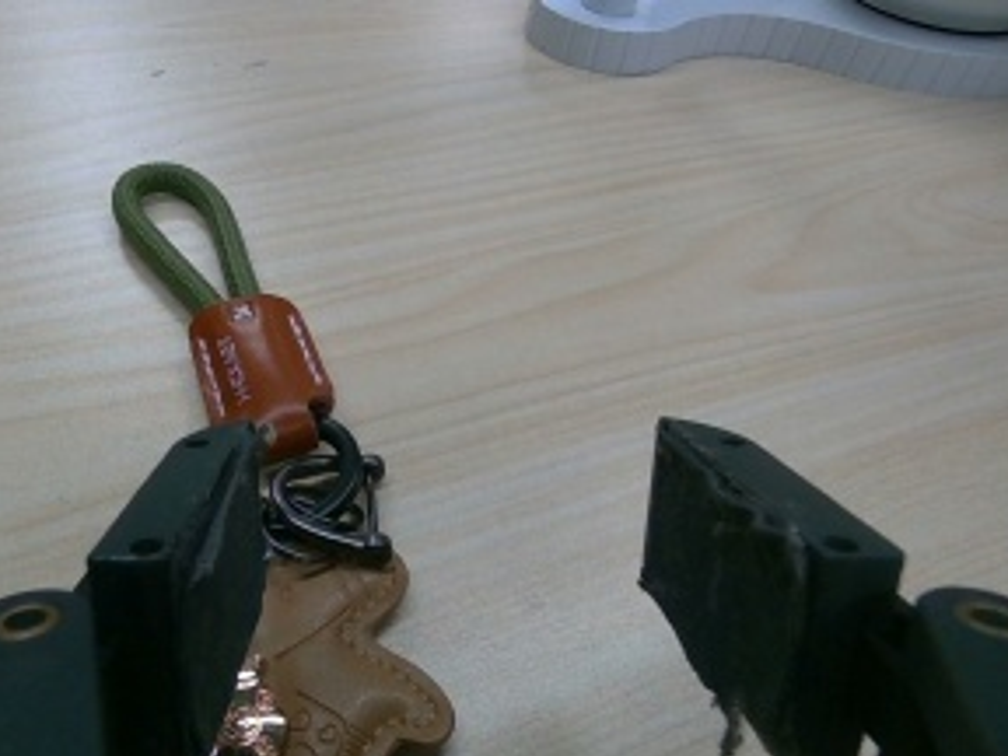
<question>check: width of the orange tag < 6 centimeters? (yes/no)</question>
<answer>yes</answer>
